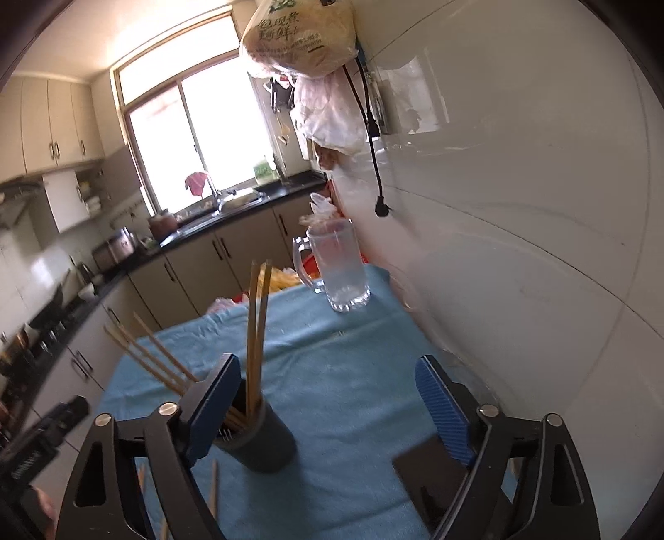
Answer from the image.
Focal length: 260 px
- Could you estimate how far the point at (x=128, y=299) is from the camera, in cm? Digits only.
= 126.8
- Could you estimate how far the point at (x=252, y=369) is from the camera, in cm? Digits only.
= 22.6
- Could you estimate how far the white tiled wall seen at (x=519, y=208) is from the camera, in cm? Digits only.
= 21.7
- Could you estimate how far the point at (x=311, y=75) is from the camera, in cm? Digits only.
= 40.1
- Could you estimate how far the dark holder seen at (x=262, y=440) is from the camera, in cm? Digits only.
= 20.7
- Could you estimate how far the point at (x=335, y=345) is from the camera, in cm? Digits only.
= 39.4
